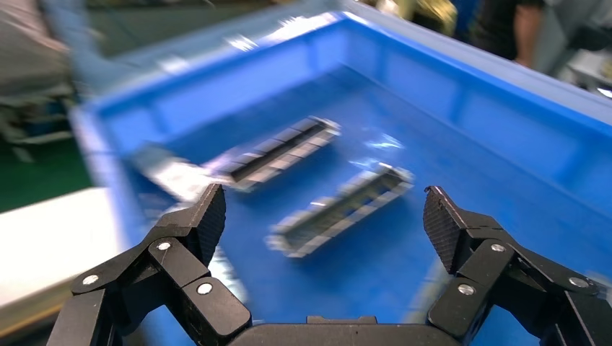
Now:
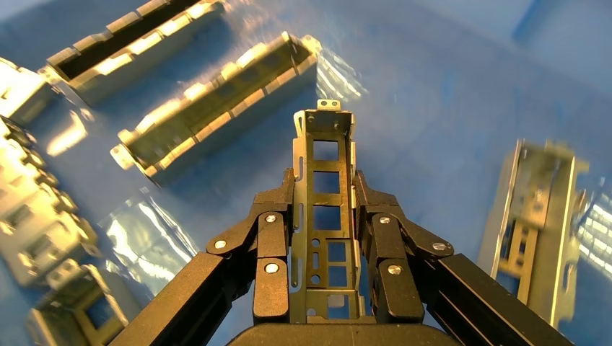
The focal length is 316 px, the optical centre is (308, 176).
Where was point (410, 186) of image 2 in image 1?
hidden
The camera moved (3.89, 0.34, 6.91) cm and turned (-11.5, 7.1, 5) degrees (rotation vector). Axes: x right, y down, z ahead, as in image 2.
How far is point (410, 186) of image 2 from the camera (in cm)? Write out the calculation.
Same point in image 1: hidden, so can't triangulate
Estimated depth: about 22.8 cm
